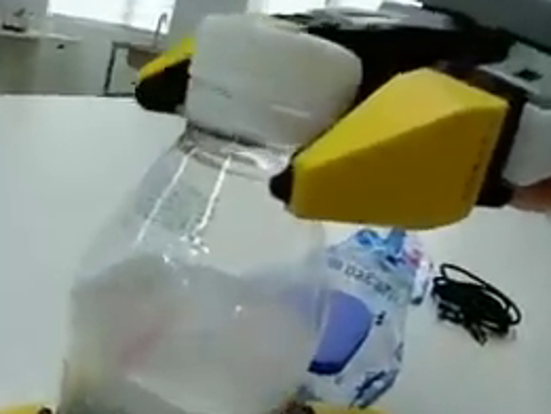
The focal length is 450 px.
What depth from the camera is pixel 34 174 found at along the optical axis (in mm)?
420

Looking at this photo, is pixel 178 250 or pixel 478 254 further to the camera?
pixel 478 254

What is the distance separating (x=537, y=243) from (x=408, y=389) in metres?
0.905

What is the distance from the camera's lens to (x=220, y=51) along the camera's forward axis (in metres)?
0.067

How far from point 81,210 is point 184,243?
13.82 inches

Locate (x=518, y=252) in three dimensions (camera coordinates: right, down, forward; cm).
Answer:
(50.8, 8.7, 81.8)

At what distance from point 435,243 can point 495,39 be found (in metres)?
0.558

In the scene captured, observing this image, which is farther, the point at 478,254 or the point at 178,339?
the point at 478,254

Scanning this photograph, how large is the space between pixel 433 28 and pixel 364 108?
92 mm

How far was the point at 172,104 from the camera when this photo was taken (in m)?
0.090

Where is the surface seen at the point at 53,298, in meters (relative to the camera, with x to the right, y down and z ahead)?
(-0.137, 0.058, 0.250)

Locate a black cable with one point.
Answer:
(467, 305)

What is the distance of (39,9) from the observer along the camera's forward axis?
152.57 inches

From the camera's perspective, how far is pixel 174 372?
0.234 ft

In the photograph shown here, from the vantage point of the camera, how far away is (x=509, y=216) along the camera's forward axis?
1213 millimetres

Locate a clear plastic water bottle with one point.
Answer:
[176,345]

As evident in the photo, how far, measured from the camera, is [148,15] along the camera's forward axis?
328.9cm

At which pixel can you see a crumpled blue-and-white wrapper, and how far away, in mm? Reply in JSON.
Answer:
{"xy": [359, 315], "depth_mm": 343}

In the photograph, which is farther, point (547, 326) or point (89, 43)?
point (89, 43)

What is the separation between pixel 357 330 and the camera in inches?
12.64
